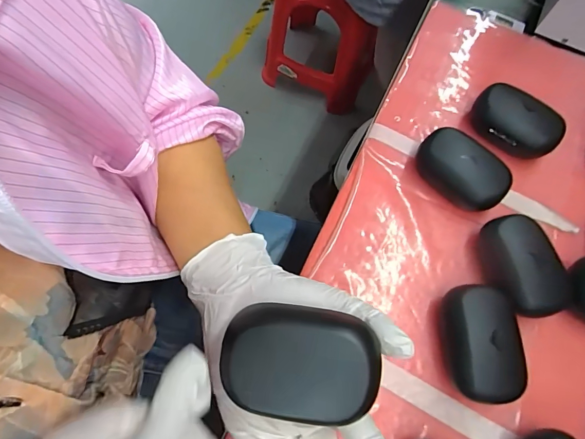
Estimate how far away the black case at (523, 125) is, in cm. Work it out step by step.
Edges: (476, 98), (556, 147)
Physical span ≈ 9.4 cm
Apparent span = sqrt((556 - 476)^2 + (147 - 98)^2) = 94 px
Focal length ≈ 370 px
Depth = focal length * physical span / apparent span = 370 * 9.4 / 94 = 37.0 cm
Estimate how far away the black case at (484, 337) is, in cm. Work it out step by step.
Edges: (470, 284), (494, 404)
Physical span ≈ 9.5 cm
Apparent span = sqrt((494 - 470)^2 + (404 - 284)^2) = 122 px
Depth = focal length * physical span / apparent span = 370 * 9.5 / 122 = 28.8 cm
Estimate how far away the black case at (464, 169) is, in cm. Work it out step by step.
Edges: (423, 140), (502, 199)
Physical span ≈ 9.2 cm
Apparent span = sqrt((502 - 423)^2 + (199 - 140)^2) = 99 px
Depth = focal length * physical span / apparent span = 370 * 9.2 / 99 = 34.4 cm
